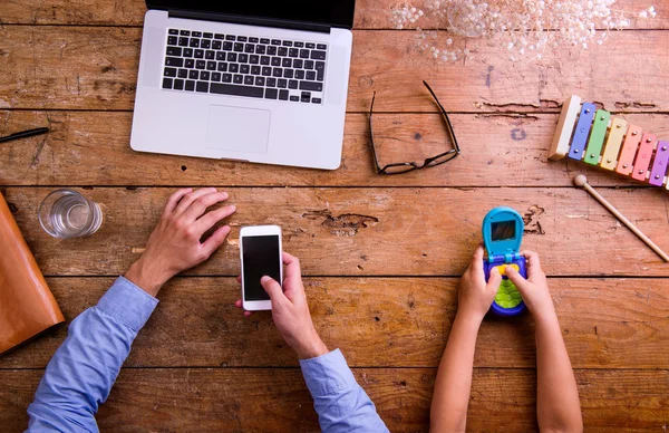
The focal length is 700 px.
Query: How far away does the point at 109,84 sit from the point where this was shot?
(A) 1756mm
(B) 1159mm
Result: B
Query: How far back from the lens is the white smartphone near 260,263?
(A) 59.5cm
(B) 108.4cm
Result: B
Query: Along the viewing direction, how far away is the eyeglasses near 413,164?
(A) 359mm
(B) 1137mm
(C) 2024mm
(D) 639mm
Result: B
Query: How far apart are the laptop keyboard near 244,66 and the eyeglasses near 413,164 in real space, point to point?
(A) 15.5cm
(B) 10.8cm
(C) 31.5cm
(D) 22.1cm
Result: C
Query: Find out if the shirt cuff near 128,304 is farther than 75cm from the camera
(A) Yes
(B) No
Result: A
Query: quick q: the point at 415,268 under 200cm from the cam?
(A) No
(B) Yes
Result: B
